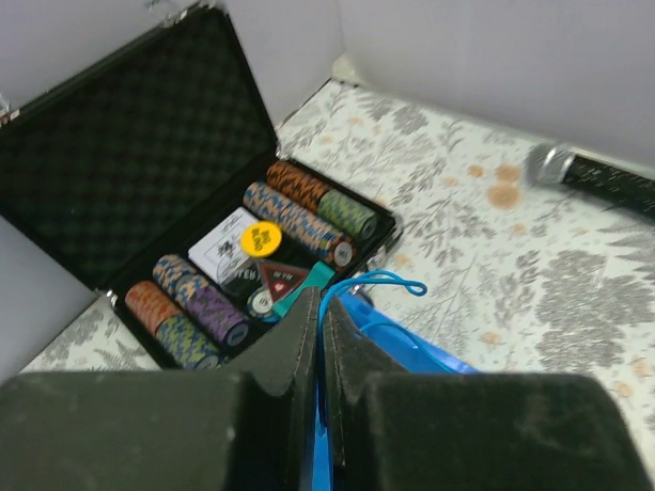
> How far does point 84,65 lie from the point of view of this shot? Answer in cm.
41.4 cm
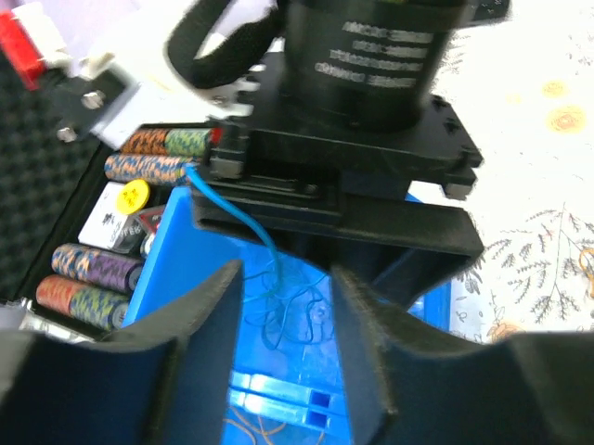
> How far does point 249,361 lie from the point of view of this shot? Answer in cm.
7.3 cm
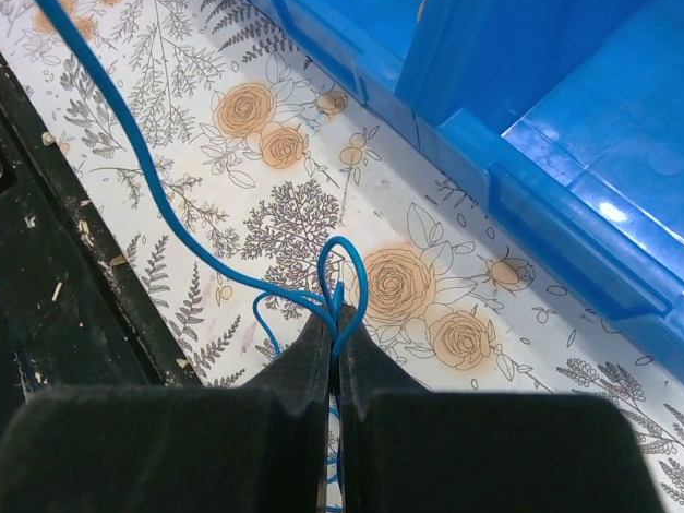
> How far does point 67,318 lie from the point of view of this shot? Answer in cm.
26.0 cm
